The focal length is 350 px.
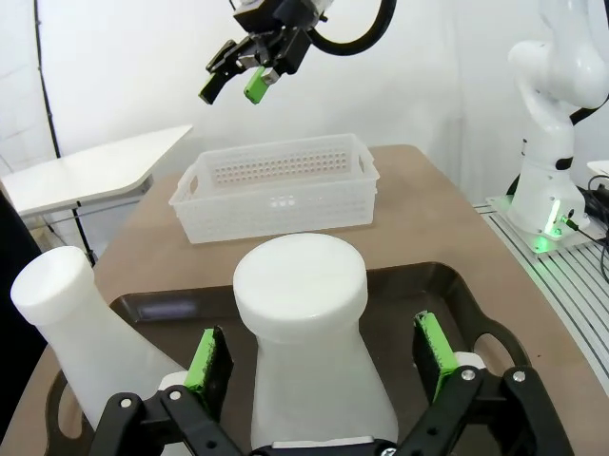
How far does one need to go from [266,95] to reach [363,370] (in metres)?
1.252

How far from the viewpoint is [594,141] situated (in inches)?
46.84

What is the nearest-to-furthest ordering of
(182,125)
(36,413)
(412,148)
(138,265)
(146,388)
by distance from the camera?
(146,388)
(36,413)
(138,265)
(412,148)
(182,125)

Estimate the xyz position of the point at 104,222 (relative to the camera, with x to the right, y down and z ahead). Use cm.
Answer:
(-95.3, -4.7, 146.1)

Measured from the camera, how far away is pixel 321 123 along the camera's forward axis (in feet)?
4.288

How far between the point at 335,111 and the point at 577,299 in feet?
3.515

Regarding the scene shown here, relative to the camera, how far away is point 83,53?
1058 mm

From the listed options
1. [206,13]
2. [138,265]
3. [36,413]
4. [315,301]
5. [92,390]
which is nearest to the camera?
[315,301]

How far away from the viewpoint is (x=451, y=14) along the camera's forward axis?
1.090 meters

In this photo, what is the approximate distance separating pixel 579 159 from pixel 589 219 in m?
0.902

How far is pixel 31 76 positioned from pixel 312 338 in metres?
1.685

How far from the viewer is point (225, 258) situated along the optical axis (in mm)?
450

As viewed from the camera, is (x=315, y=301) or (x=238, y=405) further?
(x=238, y=405)

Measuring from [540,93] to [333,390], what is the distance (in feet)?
2.268

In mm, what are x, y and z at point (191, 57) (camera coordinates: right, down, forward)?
(-418, -653, 1127)

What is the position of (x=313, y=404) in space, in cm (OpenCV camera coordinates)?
(0.4, 6.8, 12.5)

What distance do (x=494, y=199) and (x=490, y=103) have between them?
0.779 meters

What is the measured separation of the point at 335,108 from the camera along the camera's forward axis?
1.283 meters

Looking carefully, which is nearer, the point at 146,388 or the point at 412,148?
the point at 146,388

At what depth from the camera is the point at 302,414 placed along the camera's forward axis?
0.418 feet

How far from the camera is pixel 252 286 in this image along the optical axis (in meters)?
0.133

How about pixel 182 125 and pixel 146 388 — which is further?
pixel 182 125

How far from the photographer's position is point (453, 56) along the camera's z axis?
1184 mm
